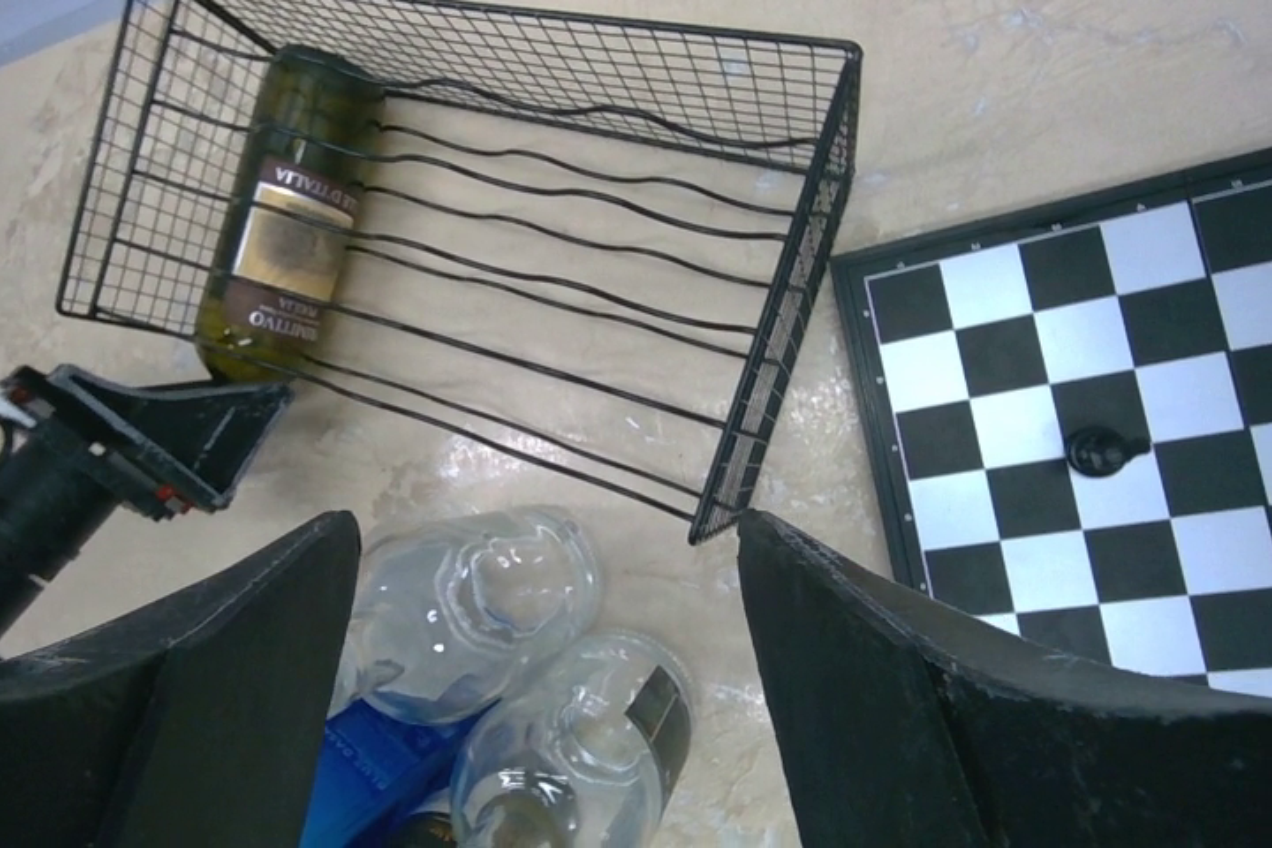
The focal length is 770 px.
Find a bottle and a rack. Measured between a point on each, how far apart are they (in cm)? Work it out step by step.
Bottle: at (280, 255), depth ≈ 46.9 cm
Rack: at (665, 131), depth ≈ 45.4 cm
Difference in the image plane ≈ 24.4 cm
Depth difference = 46.9 − 45.4 = 1.5 cm
Total distance = √(difference in the image plane² + depth difference²) = √(24.4² + 1.5²) = 24.4 cm
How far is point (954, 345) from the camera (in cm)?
38.3
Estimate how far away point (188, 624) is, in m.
0.088
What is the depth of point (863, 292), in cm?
39.9
